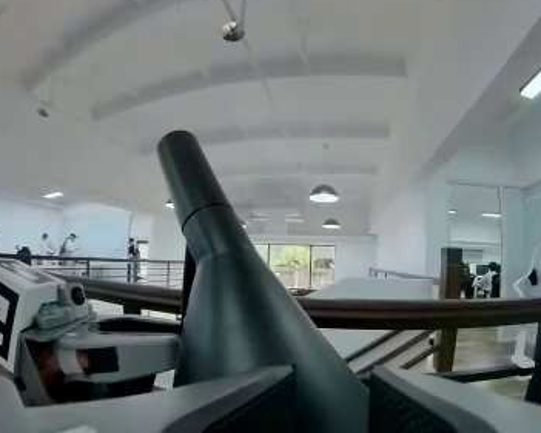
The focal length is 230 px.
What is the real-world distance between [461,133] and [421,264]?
6.455 feet

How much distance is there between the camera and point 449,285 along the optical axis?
5.209ft

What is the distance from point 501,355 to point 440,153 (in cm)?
273.6

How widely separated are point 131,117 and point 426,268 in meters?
5.811

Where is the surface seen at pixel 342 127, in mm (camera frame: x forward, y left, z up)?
(4360, -1348, 1787)

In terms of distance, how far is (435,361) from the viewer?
5.232ft

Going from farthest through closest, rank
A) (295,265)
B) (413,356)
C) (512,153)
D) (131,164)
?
(295,265) → (131,164) → (512,153) → (413,356)

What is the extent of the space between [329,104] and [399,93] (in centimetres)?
116.8

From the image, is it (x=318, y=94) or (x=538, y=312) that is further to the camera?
(x=318, y=94)

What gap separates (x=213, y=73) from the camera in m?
3.451

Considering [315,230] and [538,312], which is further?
[315,230]

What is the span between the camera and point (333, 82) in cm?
325.8

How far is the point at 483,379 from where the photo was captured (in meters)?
0.400

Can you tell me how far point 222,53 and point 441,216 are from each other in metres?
3.789

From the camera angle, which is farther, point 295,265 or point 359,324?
point 295,265

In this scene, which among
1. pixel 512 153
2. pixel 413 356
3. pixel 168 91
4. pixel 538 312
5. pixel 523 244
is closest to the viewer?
pixel 538 312

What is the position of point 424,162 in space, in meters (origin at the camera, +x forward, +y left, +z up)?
(2.137, -1.597, 0.632)

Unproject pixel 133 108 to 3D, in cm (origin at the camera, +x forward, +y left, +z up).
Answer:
(416.0, 260.2, 202.7)

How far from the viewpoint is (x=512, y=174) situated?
2373mm

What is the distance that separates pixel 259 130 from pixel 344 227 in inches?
150.41

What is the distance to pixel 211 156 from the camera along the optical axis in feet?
18.819

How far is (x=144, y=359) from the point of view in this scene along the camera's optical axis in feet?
0.464

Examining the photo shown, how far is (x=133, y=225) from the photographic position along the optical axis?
24.090ft
